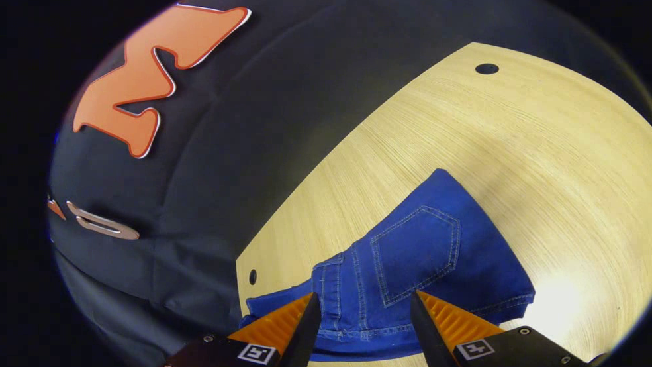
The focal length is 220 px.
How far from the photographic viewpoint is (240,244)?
704mm

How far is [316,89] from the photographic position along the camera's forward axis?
389 millimetres

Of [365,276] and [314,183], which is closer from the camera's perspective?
[365,276]

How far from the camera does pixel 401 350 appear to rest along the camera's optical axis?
6.33 inches

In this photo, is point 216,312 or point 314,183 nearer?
point 314,183

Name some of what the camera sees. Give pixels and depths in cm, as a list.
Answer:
- wooden table (529, 136): 18.7 cm

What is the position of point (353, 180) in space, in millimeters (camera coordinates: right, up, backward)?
(57, 7, -432)

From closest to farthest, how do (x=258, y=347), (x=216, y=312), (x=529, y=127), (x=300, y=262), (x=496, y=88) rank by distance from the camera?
(x=258, y=347)
(x=529, y=127)
(x=496, y=88)
(x=300, y=262)
(x=216, y=312)

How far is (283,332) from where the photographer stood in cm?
8.5

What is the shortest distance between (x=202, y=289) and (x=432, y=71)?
4.006ft

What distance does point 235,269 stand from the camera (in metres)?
0.77

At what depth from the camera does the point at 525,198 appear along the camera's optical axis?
16.6 centimetres

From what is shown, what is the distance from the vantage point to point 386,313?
0.627 ft

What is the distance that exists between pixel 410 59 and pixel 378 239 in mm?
457

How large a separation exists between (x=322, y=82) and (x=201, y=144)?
0.28 m

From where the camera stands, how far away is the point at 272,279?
0.50 meters

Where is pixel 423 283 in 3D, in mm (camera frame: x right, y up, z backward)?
(101, -119, -182)

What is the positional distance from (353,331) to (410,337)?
0.253ft
